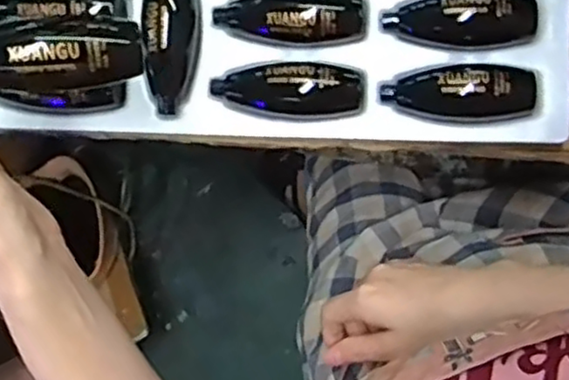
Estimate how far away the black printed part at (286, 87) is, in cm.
47.9
